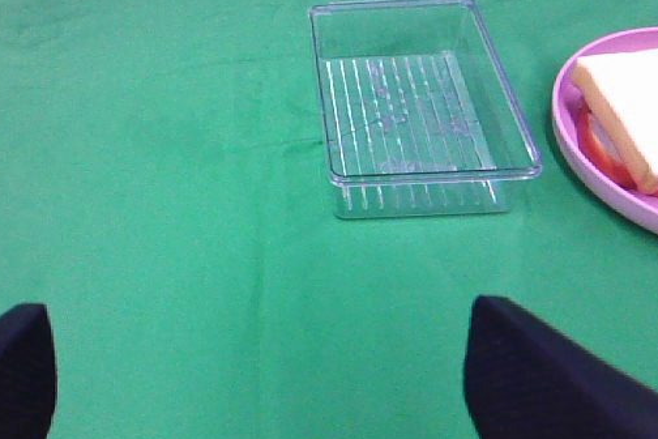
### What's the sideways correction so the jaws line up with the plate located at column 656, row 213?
25.1 centimetres right.

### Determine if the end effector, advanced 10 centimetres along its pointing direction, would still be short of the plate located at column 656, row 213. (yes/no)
yes

